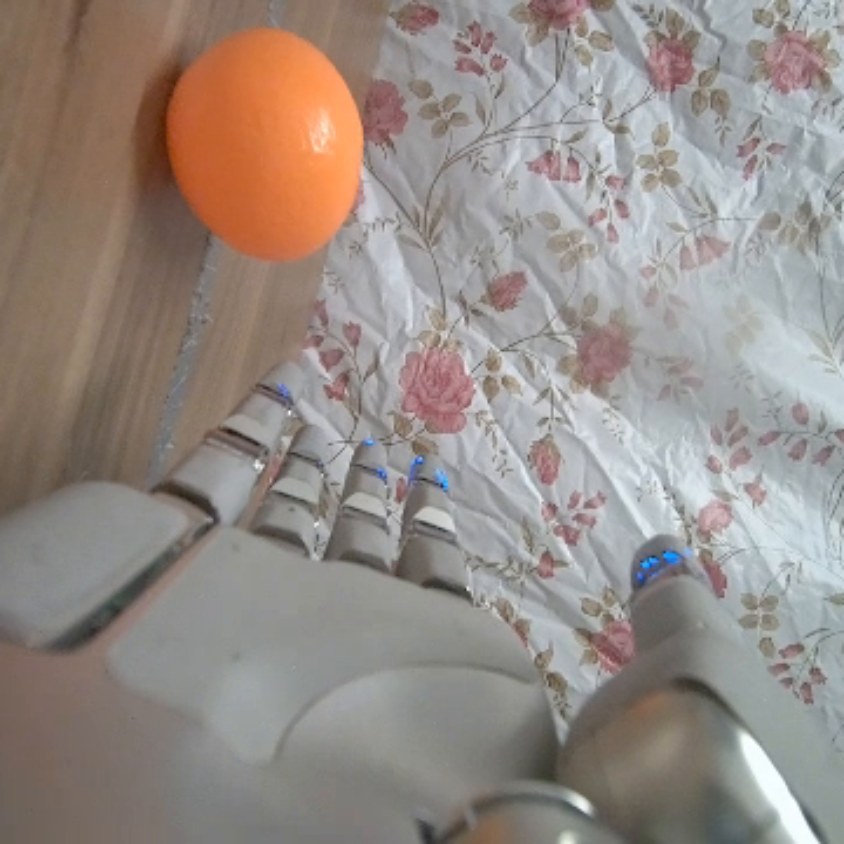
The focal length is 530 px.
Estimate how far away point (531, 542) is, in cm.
52.4
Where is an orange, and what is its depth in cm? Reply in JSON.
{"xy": [261, 116], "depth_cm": 18.0}
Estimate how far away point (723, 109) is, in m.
0.524
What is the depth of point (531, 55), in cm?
52.2
